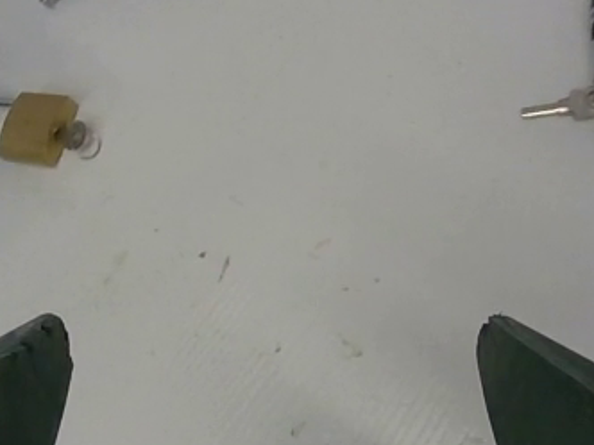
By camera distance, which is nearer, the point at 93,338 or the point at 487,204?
the point at 487,204

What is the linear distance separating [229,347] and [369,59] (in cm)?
18.4

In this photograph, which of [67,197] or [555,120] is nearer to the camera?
[555,120]

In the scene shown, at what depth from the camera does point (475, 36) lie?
1.306 feet

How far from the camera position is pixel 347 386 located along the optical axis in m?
0.346

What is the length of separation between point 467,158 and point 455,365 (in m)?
0.111

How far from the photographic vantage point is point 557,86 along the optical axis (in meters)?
0.374

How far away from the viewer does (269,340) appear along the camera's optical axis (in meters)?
0.366

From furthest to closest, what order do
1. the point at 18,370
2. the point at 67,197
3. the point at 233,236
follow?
1. the point at 67,197
2. the point at 233,236
3. the point at 18,370

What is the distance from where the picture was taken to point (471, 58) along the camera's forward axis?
15.50 inches

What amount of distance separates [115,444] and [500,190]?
244mm

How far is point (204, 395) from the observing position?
1.197ft

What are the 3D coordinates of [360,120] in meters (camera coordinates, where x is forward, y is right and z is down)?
(0.399, 0.036, -0.058)

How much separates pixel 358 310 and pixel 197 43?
209mm

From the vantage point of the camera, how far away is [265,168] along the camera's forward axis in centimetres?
40.4

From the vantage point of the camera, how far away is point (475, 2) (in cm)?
40.6

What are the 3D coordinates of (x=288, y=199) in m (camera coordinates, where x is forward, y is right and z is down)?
(0.393, -0.005, -0.013)

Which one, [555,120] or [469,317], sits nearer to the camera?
[469,317]

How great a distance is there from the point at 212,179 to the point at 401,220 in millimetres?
116

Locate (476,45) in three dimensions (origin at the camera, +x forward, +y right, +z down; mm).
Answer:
(395, 101, -99)

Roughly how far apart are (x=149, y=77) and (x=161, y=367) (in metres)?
0.190

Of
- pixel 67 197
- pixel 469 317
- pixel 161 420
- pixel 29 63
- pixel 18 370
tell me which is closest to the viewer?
pixel 18 370

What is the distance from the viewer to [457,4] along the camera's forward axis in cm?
40.9
